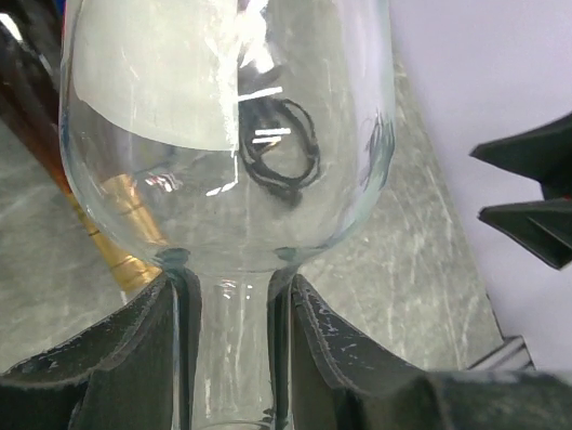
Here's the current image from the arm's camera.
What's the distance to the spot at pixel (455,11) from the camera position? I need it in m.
0.832 metres.
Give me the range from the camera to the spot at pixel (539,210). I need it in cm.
38.7 centimetres.
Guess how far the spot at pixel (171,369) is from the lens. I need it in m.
0.111 metres.
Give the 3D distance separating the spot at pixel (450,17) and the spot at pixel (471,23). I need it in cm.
4.3 centimetres.
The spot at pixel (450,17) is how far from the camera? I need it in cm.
84.1 centimetres.
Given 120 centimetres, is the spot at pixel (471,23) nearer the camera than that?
Yes.
